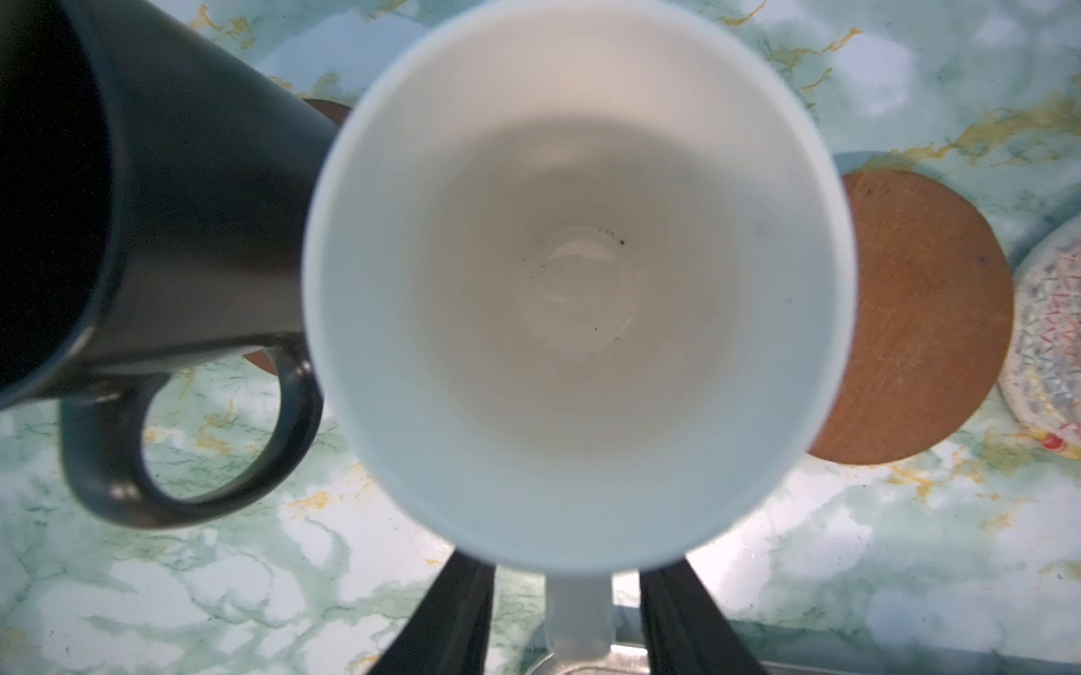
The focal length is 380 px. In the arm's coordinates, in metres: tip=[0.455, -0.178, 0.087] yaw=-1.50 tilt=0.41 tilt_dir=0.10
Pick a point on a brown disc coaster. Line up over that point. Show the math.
Brown disc coaster: at (936, 287)
Spot straight below the gripper: (560, 426)
Error right in the picture ≈ 0.148 m
Error up in the picture ≈ 0.058 m
Picture right, in the arm's axes = (cos(yaw), sin(yaw)) = (cos(-1.50), sin(-1.50)) = (0.071, -0.997)
Picture up, in the arm's axes = (-sin(yaw), cos(yaw)) = (0.997, 0.071)
Move = error right · picture right + error up · picture up = 0.148 · (0.071, -0.997) + 0.058 · (0.997, 0.071) = (0.068, -0.143) m
New position = tip + move = (0.455, -0.178) + (0.068, -0.143) = (0.523, -0.321) m
Length of the move = √(0.068² + (-0.143)²) = 0.158 m
Lined up already (within 0.02 m)? 0.158 ≥ 0.02, so no
